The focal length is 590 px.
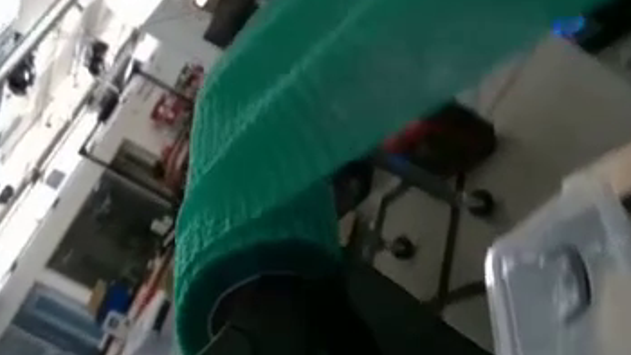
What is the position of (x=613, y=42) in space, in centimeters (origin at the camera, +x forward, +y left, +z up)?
(245.2, -119.7, 54.7)

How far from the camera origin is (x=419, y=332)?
0.07m

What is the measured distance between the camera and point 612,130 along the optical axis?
86.47 inches

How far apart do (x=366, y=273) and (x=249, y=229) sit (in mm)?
20

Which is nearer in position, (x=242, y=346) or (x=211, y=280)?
(x=242, y=346)

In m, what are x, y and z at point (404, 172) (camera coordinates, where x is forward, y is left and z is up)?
(2.446, -0.359, 0.022)

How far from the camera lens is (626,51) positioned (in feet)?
7.79

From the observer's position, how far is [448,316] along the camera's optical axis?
95.57 inches

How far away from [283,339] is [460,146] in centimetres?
285.2

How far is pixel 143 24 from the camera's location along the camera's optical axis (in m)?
4.30

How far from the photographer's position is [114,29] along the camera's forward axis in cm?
427.2

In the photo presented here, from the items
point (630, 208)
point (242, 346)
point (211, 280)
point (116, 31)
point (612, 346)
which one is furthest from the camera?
point (116, 31)

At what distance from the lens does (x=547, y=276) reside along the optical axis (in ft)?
2.25

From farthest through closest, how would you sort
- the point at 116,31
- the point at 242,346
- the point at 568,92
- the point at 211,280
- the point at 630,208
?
the point at 116,31 → the point at 568,92 → the point at 630,208 → the point at 211,280 → the point at 242,346

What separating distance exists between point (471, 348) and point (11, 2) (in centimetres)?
348.3

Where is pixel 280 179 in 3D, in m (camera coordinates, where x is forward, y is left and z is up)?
(0.109, 0.007, 0.000)

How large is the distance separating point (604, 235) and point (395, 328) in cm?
64.7

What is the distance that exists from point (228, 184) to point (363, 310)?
41 mm

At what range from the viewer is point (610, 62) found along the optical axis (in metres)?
2.42

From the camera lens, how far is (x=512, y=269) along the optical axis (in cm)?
74.7

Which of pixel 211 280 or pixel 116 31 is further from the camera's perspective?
pixel 116 31

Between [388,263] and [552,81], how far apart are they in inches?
46.54

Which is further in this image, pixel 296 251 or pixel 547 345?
pixel 547 345
